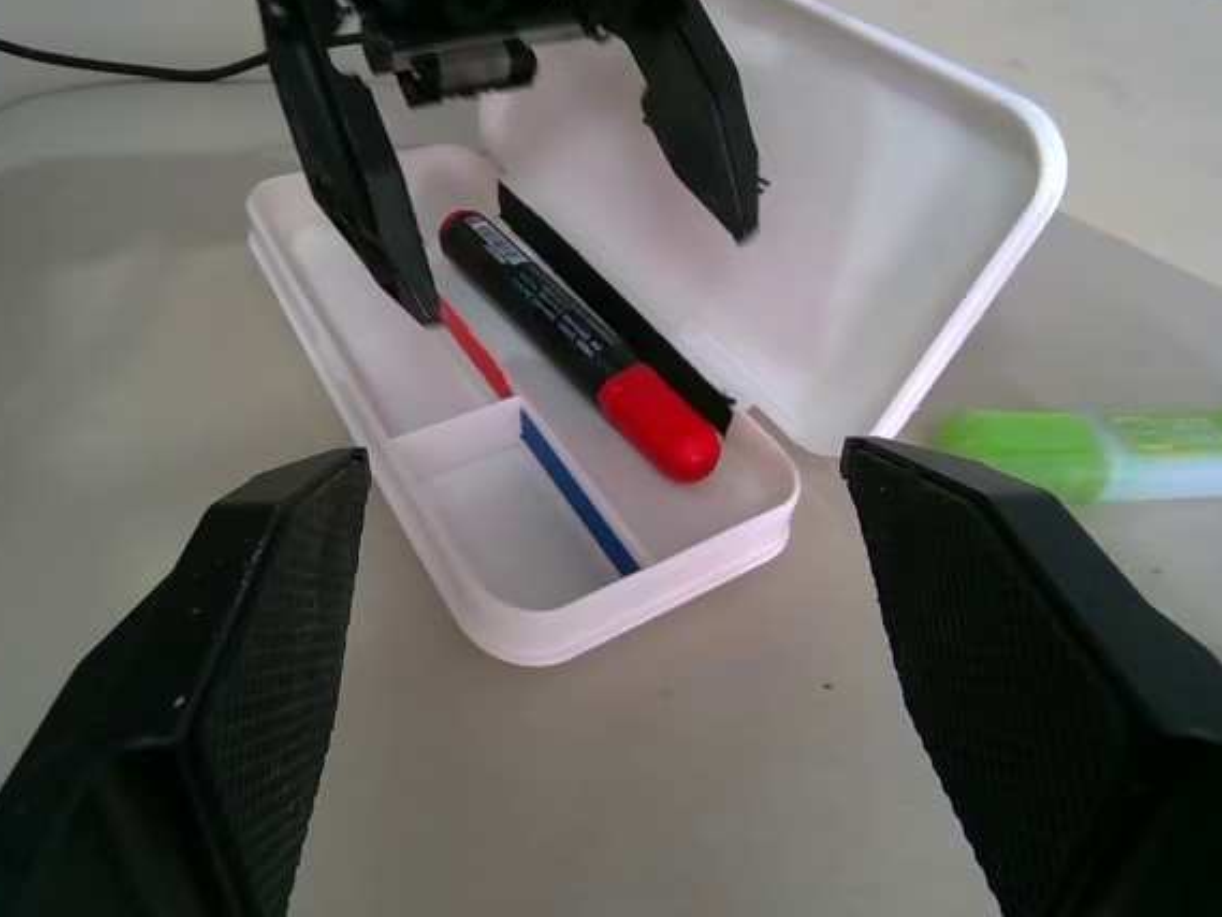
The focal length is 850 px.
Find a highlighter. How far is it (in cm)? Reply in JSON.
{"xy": [1102, 452], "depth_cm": 22.1}
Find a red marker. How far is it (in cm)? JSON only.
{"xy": [576, 342], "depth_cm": 25.4}
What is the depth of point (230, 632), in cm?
6.2
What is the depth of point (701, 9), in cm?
21.6
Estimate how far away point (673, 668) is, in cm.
18.3
